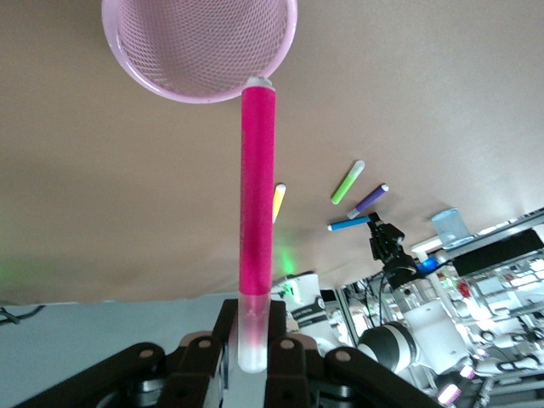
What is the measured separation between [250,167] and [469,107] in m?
0.471

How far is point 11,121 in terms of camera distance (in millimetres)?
278

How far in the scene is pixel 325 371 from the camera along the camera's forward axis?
0.110 metres

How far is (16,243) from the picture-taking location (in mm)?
455

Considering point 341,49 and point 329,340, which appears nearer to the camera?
point 341,49

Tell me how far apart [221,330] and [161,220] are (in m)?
0.420

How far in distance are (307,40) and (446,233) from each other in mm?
898

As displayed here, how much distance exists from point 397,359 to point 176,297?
0.637 meters

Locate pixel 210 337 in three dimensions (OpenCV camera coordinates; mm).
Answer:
(-24, 48, 122)

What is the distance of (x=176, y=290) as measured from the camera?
0.915 metres

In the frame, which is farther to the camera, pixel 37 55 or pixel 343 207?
pixel 343 207

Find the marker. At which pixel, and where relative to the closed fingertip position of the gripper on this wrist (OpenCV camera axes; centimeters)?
(257,195), offset (0.4, -6.7, -3.2)

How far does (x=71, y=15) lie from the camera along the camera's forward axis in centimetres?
21.8

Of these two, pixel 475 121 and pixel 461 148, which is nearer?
pixel 475 121

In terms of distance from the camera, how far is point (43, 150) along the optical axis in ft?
1.043

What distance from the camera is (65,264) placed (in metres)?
0.564

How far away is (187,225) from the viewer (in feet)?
1.847

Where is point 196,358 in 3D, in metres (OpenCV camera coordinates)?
(-0.026, 0.050, 0.108)
